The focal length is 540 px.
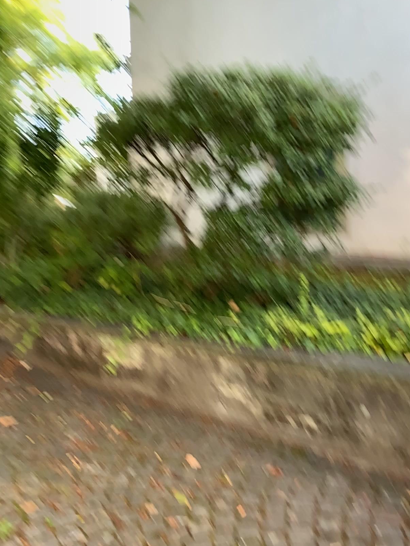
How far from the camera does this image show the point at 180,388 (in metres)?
3.23

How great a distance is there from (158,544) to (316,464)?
86 cm

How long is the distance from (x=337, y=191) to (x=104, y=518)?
74.7 inches

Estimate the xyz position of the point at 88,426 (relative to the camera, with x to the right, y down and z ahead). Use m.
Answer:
(-0.65, 0.85, 3.06)

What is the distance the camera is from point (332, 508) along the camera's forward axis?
2.24 meters

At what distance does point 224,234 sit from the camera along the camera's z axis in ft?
10.5

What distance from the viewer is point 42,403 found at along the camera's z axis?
11.1ft

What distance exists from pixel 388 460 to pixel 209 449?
851 millimetres

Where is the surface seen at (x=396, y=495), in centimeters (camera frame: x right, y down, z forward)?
(78, 91, 229)

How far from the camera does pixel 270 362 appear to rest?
280 cm

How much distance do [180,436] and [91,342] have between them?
1194 millimetres

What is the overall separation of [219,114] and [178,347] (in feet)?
4.50

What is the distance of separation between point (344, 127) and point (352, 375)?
51.0 inches

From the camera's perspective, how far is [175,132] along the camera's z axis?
3.24 meters

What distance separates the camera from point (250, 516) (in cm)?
220

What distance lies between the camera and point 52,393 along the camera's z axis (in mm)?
3547

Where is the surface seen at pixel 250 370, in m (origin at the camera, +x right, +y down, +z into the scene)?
(0.24, 0.51, 2.88)

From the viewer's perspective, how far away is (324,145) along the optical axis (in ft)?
9.18
